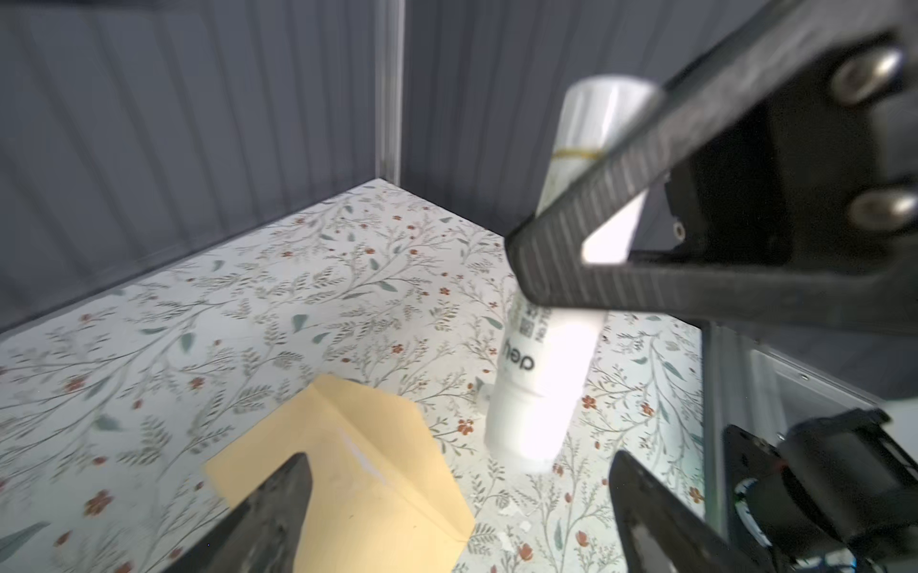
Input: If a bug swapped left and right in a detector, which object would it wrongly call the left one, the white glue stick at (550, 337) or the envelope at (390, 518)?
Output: The white glue stick.
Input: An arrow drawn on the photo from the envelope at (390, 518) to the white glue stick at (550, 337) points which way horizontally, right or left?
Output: Right.
